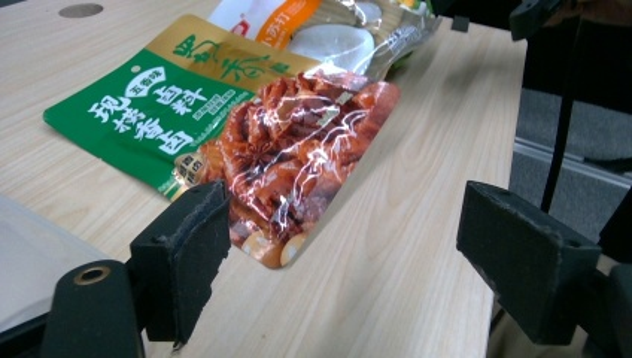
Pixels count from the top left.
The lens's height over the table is 169 mm.
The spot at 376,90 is 35 mm above the table.
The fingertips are 81 mm off the table.
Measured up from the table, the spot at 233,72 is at 26 mm.
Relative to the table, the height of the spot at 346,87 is 32 mm.
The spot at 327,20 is 46 mm above the table.
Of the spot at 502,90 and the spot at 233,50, the spot at 502,90 is lower.
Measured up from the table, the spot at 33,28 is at 0 mm.
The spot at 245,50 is 31 mm above the table.
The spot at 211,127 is 16 mm above the table.
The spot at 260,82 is 29 mm above the table.
